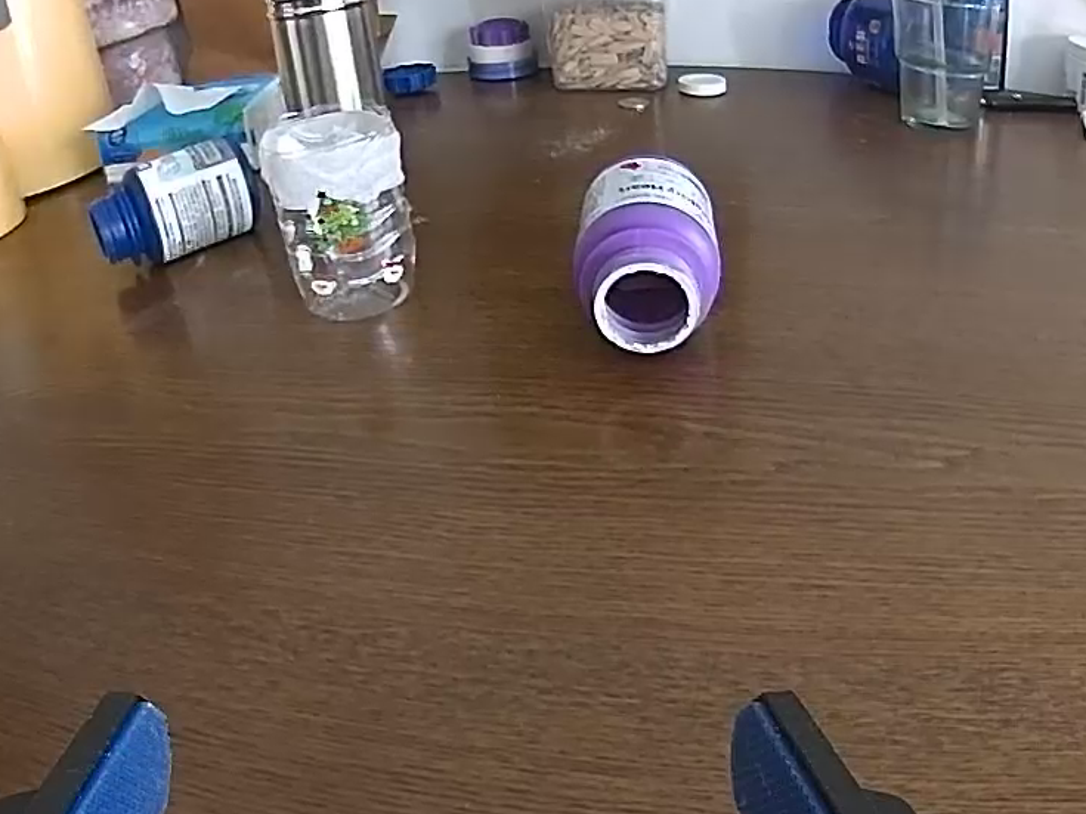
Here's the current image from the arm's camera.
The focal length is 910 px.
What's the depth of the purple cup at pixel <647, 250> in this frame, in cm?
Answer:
34.0 cm
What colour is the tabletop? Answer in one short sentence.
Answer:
The tabletop is dark brown.
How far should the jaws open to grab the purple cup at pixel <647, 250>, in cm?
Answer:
5.9 cm
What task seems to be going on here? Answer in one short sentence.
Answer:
The open gripper seems about to pick up or tidy containers on the table.
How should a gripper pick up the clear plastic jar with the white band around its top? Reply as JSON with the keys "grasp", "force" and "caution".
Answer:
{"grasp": "close the jaws around the sides of the body", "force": "gentle", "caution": "the thin clear plastic may dent if squeezed hard, and other items stand close behind it"}
